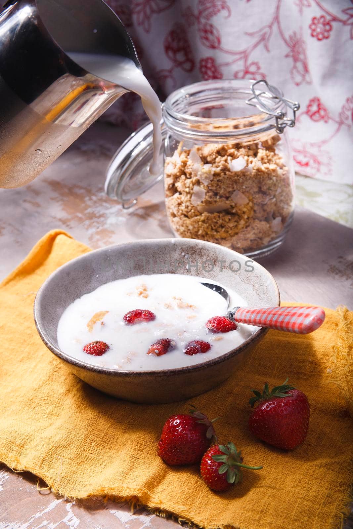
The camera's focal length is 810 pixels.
Query: With the gripper opened to 0.02 m, will the whole red strawberry at (280,416) fit between the fingers? Format: JSON
Result: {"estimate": false}
Query: Depth comparison between the whole red strawberry at (280,416) and the metal clasp on jar at (267,109): which is farther? Format: JSON
Result: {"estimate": "metal clasp on jar"}
Query: How far does the ceramic bowl extend at its longest in metres? Roughly is fine. Format: JSON
Result: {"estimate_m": 0.18}
Query: From the whole red strawberry at (280,416), how far is the ceramic bowl at (149,264) in metres? Roughly is fine. Format: JSON
Result: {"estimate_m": 0.19}
